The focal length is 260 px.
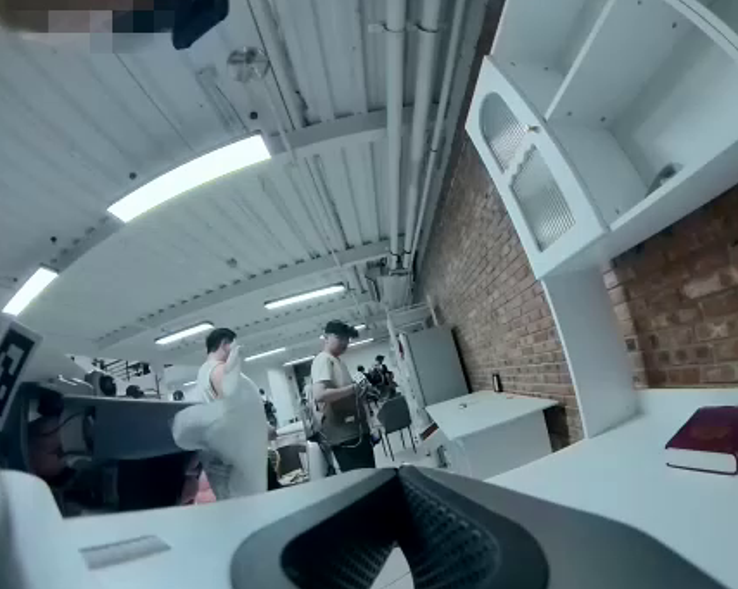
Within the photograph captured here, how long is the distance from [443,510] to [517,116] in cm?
82.7

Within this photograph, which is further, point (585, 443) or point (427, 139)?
point (427, 139)

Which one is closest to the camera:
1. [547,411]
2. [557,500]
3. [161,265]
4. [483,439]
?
[557,500]

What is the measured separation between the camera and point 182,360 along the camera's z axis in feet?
12.535

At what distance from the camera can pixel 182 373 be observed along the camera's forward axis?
364.4cm

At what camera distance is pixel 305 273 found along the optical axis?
11.566ft

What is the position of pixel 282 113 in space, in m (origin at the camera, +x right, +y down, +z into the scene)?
(-0.585, -1.212, 1.604)

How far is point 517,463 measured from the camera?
94.6cm

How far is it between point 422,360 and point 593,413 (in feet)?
6.546

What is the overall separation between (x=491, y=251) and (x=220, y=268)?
308.1cm

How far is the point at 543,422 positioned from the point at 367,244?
116.45 inches

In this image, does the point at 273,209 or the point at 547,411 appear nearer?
the point at 547,411

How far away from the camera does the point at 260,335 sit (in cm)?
392.3

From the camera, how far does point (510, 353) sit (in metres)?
1.484

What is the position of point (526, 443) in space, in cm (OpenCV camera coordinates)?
(74.1, 68.7, 97.1)

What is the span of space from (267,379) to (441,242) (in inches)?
125.94

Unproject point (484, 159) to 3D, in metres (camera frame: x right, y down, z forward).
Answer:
(0.377, -0.471, 0.812)

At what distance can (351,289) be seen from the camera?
3.783 meters

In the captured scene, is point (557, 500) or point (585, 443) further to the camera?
point (585, 443)

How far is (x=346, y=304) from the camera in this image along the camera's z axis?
3792 mm

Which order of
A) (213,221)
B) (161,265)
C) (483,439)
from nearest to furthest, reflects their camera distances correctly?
(483,439) → (213,221) → (161,265)

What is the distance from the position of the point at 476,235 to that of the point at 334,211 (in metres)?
1.580

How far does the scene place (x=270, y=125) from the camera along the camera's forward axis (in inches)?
65.70
